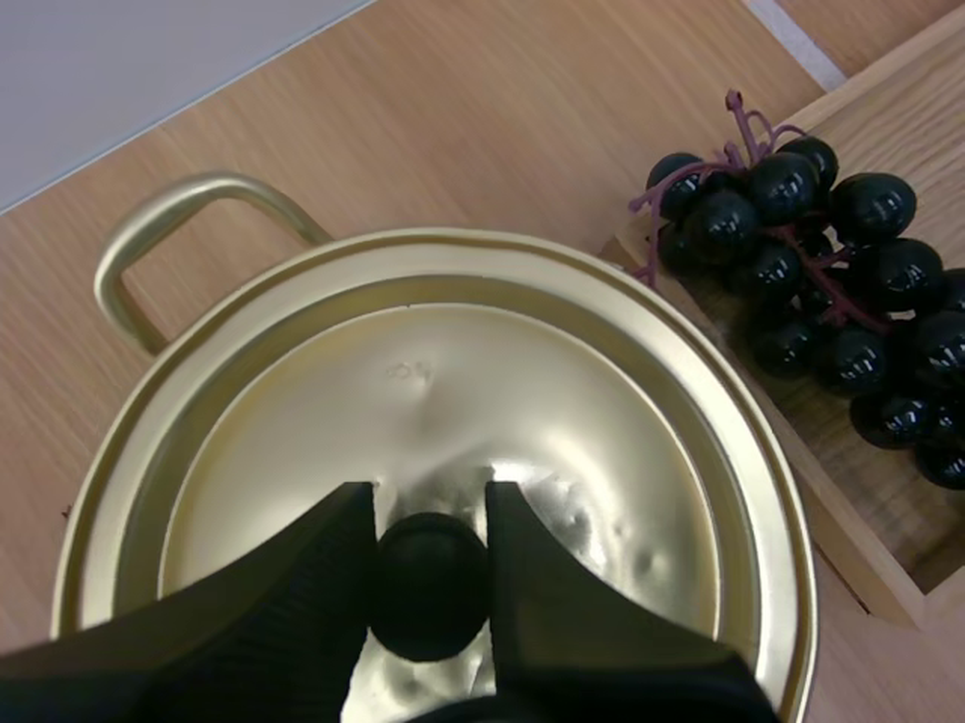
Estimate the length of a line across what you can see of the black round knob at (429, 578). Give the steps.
Real span: about 2.8 cm
Edges: (429, 512), (429, 661)
Apparent span = 661 - 512 = 149 px
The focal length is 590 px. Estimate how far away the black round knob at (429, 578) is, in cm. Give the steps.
Distance from the camera = focal length * real span / apparent span = 590 * 2.8 / 149 = 11.1 cm
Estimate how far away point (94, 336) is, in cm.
21.8
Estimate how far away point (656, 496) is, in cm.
14.0
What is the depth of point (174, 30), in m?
0.245
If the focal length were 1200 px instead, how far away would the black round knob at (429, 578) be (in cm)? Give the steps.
Distance from the camera = focal length * real span / apparent span = 1200 * 2.8 / 149 = 22.6 cm
